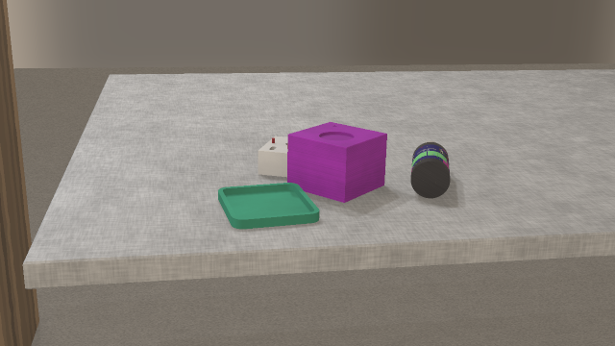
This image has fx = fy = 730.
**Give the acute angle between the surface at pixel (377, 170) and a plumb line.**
around 0°

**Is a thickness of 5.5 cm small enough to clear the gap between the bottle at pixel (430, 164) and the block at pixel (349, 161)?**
no

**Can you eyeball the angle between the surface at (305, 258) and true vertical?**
around 0°

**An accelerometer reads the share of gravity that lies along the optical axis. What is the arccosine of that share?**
around 72°

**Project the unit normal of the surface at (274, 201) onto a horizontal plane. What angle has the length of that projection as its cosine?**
around 90°

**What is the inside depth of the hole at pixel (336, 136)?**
around 0.4 cm

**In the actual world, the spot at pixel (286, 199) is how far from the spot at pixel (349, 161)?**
around 8.9 cm

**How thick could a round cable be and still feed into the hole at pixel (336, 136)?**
around 4.5 cm

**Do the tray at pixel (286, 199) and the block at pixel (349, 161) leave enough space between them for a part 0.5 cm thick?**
yes

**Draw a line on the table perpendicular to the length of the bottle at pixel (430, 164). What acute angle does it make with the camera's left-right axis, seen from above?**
around 9°

